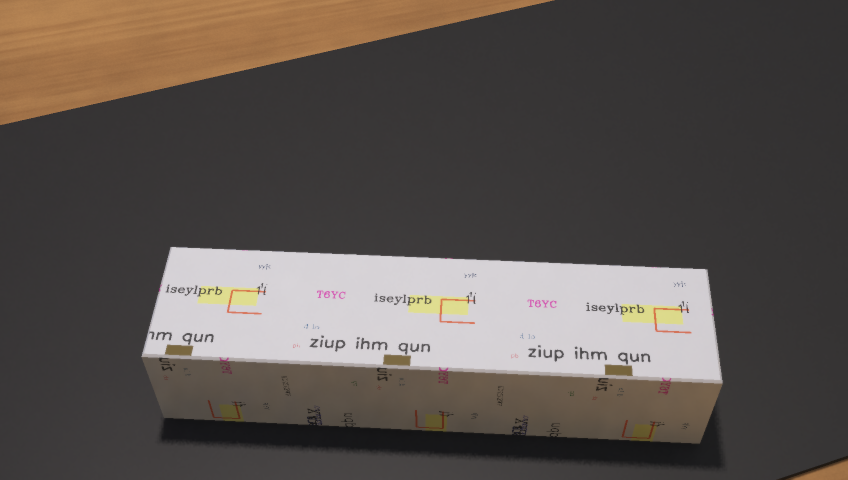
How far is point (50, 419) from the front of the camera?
0.39 meters

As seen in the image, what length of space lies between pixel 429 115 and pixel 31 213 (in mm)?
172

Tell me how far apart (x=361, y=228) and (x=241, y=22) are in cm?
14.6

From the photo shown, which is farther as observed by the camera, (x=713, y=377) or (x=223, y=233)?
(x=223, y=233)

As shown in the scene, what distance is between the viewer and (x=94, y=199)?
45.1 centimetres

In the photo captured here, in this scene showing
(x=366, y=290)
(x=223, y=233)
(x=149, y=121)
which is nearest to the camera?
(x=366, y=290)

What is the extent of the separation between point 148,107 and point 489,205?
0.526ft

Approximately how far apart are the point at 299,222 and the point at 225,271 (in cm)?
7.1

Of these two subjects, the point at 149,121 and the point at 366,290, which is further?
the point at 149,121

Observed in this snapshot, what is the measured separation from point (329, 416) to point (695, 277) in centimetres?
13.4

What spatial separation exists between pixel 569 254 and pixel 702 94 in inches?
4.46

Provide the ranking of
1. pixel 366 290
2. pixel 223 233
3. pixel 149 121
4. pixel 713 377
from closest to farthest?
pixel 713 377 < pixel 366 290 < pixel 223 233 < pixel 149 121

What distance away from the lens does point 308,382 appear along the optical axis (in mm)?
360

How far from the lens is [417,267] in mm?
376

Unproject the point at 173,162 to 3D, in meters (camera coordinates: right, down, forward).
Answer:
(-0.106, -0.033, 0.464)

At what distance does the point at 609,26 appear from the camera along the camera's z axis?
519 mm

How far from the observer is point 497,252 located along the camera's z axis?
1.416 ft

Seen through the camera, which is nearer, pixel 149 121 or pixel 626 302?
pixel 626 302

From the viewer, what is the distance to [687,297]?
36.7 centimetres

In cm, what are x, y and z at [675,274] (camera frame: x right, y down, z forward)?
(8.6, 1.2, 37.3)

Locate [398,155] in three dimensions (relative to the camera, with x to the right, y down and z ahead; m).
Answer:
(-0.011, -0.036, 0.466)

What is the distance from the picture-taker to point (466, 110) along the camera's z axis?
0.48 metres

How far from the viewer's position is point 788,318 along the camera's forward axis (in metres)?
0.41
